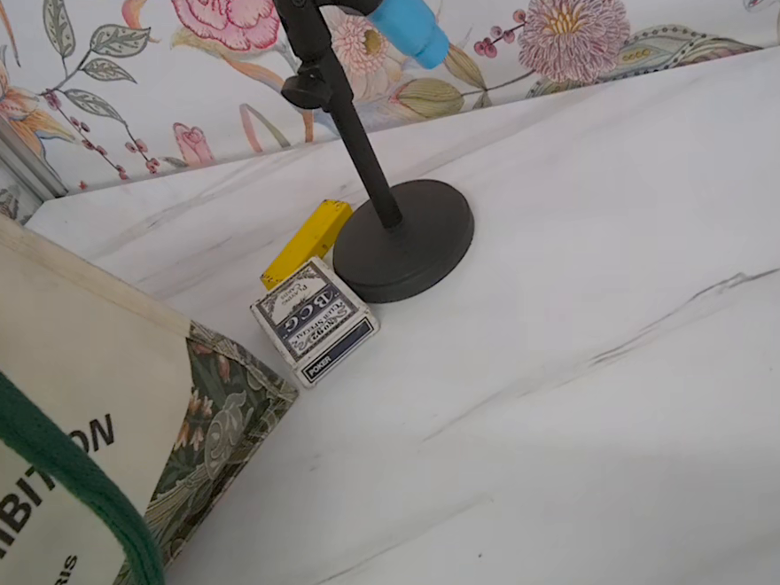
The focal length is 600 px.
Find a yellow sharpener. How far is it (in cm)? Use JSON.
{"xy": [315, 236], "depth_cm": 48.2}
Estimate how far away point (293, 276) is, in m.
0.453
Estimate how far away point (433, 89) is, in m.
0.566
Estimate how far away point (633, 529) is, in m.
0.272
